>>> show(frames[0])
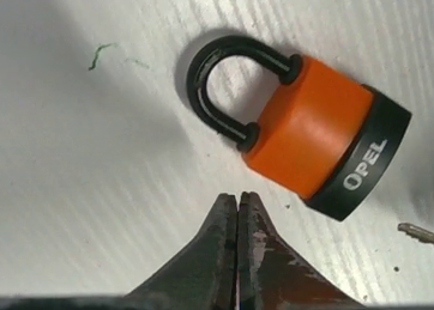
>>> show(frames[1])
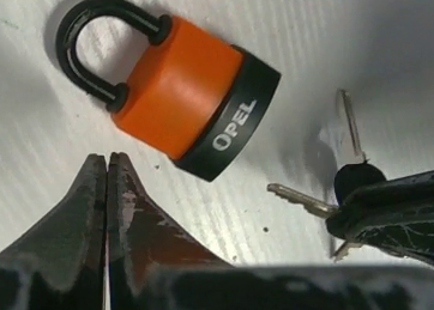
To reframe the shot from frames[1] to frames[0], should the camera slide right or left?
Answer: Left.
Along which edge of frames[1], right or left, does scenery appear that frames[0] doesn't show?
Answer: Right.
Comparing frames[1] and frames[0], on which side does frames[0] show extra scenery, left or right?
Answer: Left.
